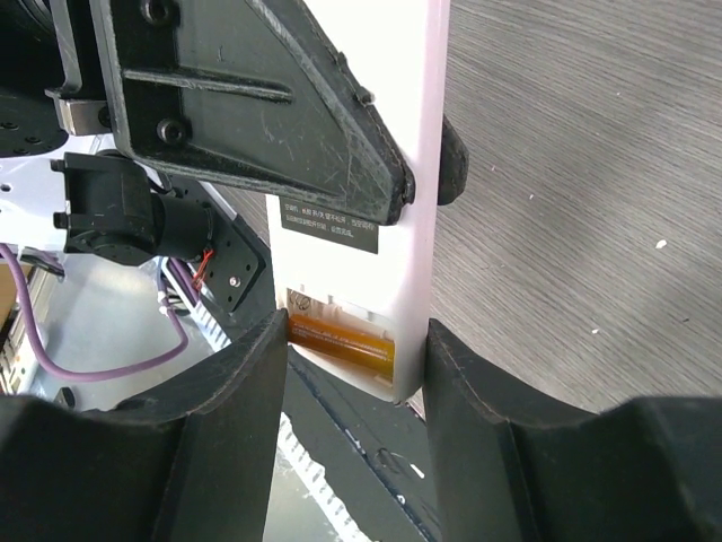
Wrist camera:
Of the point at <85, 89> and the point at <627, 211>, the more remote from the camera is the point at <627, 211>.
Of the point at <195, 102> and the point at <413, 417>, nearest the camera position is the point at <195, 102>.
A straight line from the point at <413, 417> to the point at <627, 211> would be 7.9 inches long.
Between the point at <351, 69> and the point at <8, 344>, the lens is nearest to the point at <351, 69>.
A string stretched from the point at <195, 102> to the point at <85, 89> would measure 1.7 inches.
